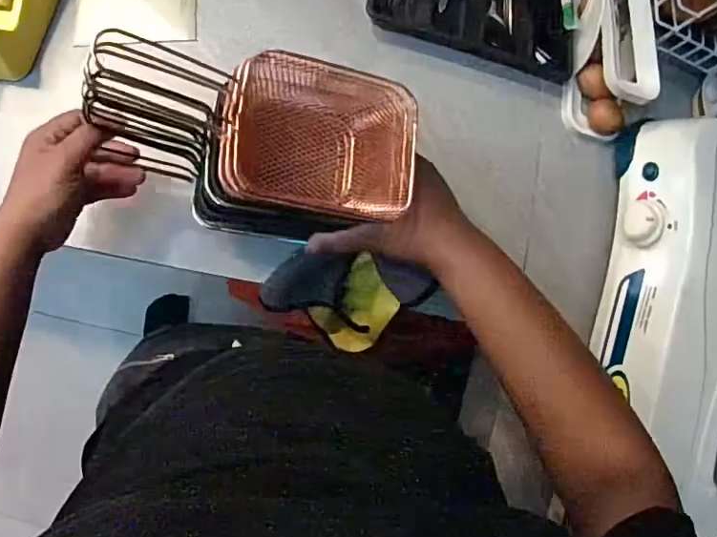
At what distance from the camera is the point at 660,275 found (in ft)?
1.968

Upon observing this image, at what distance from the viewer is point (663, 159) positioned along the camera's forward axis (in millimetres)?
623

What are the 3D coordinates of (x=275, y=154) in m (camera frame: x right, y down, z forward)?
(-0.062, -0.087, 0.440)

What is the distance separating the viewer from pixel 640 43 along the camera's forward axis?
2.013 feet

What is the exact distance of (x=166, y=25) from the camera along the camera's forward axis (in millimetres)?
577

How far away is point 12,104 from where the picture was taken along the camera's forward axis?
0.540 m

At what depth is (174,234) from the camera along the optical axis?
581 mm

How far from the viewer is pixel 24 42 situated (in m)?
0.528

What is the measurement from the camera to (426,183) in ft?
1.661

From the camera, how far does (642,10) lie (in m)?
0.615
